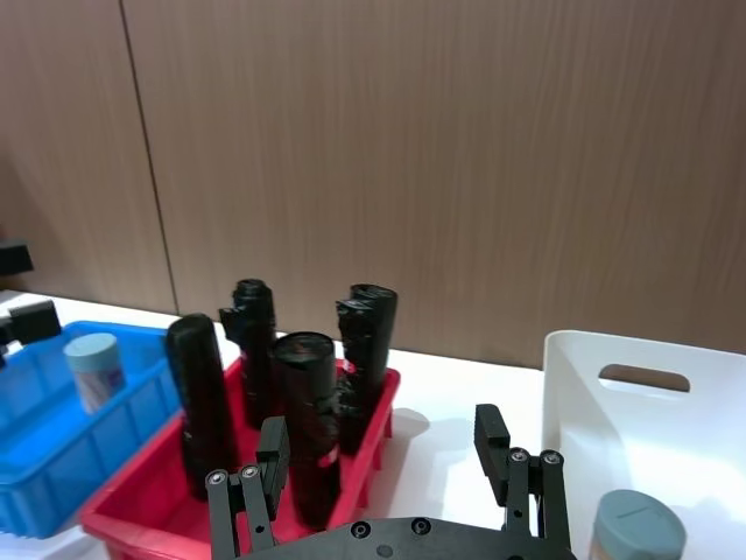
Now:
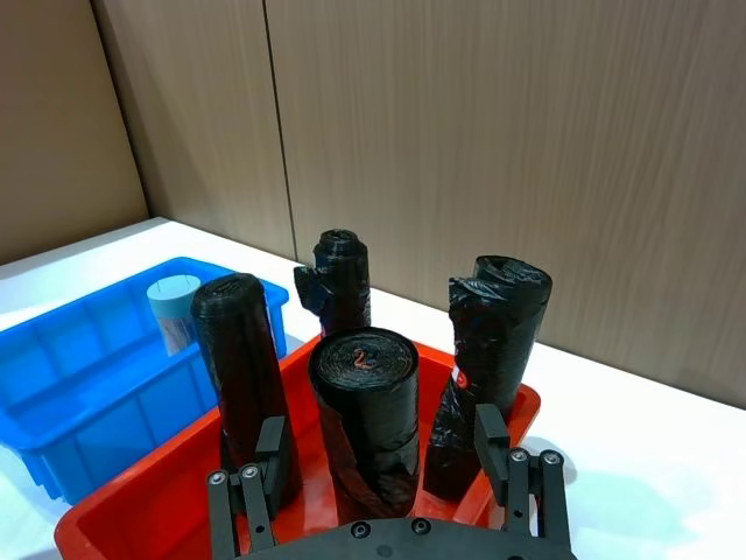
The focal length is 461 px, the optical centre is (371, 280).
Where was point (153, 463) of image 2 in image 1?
[136, 467]
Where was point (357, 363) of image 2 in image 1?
[299, 350]
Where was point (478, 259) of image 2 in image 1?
[352, 287]
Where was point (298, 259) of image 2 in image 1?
[180, 313]
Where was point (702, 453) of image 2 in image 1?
[499, 396]
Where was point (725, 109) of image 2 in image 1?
[477, 184]
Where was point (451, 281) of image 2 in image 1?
[337, 303]
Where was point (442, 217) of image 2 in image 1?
[309, 263]
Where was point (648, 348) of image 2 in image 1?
[461, 338]
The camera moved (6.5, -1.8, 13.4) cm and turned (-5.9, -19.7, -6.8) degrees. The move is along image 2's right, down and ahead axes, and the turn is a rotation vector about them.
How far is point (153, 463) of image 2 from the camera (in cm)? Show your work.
Same point in image 1: (136, 467)
Lens distortion: small
With the camera's turn undone = (136, 467) rotated by (5.9, 19.7, 6.8) degrees = (301, 381)
Disparity in x = 301 − 153 = 148 px
Pixels from centre = 301 − 371 = -70 px
Depth = (focal length × move right − pixels from centre × move ahead) / disparity = (461 × 6.5 − (-70) × 13.4) / 148 = (2996.5 − (-938)) / 148 = 3934.5 / 148 = 26.6 cm
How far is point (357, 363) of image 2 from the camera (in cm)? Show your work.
Same point in image 1: (299, 350)
Lens distortion: small
With the camera's turn undone = (299, 350) rotated by (5.9, 19.7, 6.8) degrees = (454, 302)
Disparity in x = 454 − 357 = 97 px
Pixels from centre = 454 − 371 = 83 px
Depth = (focal length × move right − pixels from centre × move ahead) / disparity = (461 × 6.5 − 83 × 13.4) / 97 = (2996.5 − 1112.2) / 97 = 1884.3 / 97 = 19.4 cm
